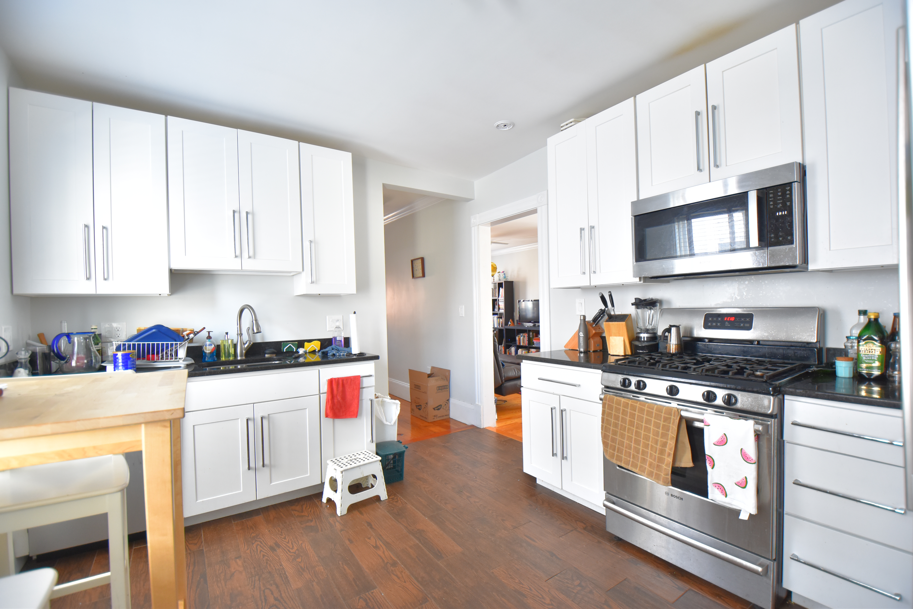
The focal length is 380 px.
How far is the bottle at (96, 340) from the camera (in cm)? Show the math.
Opposite edges: (94, 324), (98, 352)
True size ~ 16.6 cm
Size in the image = sqrt((98 - 94)**2 + (352 - 324)**2) = 28 px
Distance from the camera = focal length * true size / size in the image = 380 * 16.6 / 28 = 225.3 cm
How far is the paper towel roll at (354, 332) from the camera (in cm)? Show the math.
Opposite edges: (351, 313), (355, 353)
True size ~ 29.4 cm
Size in the image = sqrt((355 - 351)**2 + (353 - 313)**2) = 40 px
Distance from the camera = focal length * true size / size in the image = 380 * 29.4 / 40 = 279.3 cm
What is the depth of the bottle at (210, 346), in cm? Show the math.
Opposite edges: (209, 331), (209, 362)
True size ~ 21.5 cm
Size in the image = 362 - 331 = 31 px
Distance from the camera = focal length * true size / size in the image = 380 * 21.5 / 31 = 263.5 cm
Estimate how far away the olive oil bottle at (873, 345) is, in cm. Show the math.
Opposite edges: (874, 312), (870, 378)
True size ~ 28.4 cm
Size in the image = sqrt((874 - 870)**2 + (378 - 312)**2) = 66 px
Distance from the camera = focal length * true size / size in the image = 380 * 28.4 / 66 = 163.5 cm
